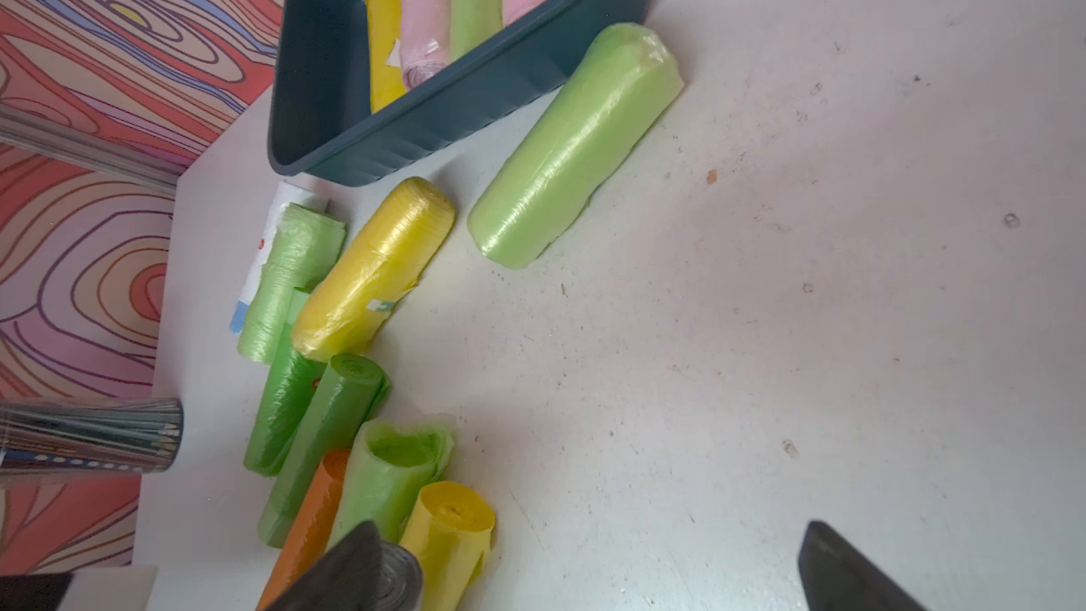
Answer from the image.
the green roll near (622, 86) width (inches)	2.0
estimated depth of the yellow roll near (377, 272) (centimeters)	33.2
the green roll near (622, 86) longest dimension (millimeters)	152
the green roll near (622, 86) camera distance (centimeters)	24.3
